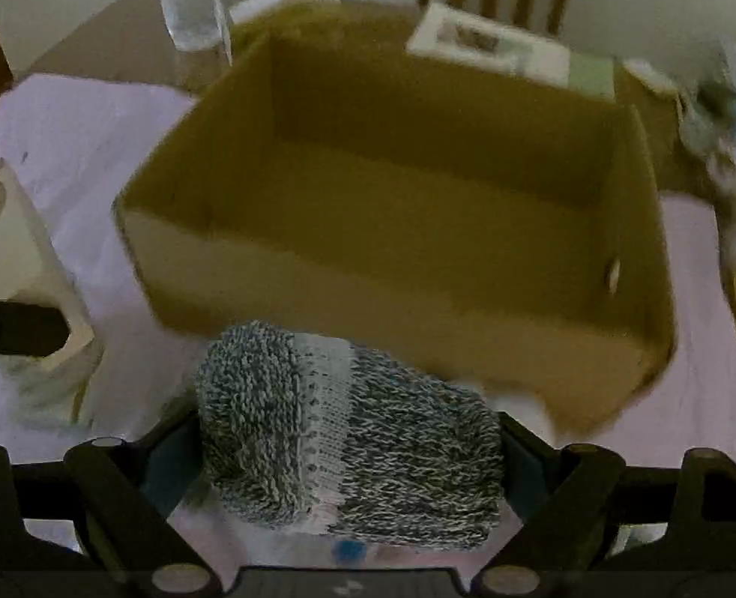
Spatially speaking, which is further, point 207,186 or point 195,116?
point 207,186

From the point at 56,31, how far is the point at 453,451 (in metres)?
2.106

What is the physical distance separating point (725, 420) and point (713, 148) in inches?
10.68

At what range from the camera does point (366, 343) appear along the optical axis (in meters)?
0.285

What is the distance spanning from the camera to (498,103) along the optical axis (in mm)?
387

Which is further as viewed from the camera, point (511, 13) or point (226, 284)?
point (511, 13)

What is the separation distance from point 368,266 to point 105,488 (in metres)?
0.314

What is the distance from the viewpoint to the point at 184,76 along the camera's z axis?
1.780ft

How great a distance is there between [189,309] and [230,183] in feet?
0.403

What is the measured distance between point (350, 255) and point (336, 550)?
20.8cm

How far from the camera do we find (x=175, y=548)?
6.3 cm

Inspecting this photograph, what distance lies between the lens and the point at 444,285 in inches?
14.77

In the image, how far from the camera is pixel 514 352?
10.07 inches

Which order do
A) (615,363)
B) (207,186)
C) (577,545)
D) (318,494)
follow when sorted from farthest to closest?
(207,186) > (615,363) > (318,494) > (577,545)

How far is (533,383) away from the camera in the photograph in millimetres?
273

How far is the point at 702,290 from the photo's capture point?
391 millimetres

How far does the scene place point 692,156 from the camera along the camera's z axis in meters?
0.501

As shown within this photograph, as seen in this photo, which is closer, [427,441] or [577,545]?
[577,545]

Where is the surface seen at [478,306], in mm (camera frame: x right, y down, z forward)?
(48, 3, 240)

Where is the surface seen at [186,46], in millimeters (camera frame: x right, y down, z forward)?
(-209, -293, 577)

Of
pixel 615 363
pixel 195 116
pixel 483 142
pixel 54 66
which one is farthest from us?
pixel 54 66

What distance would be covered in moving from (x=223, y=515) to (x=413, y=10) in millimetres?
644

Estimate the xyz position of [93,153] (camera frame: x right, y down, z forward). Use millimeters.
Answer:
(-248, -131, 450)
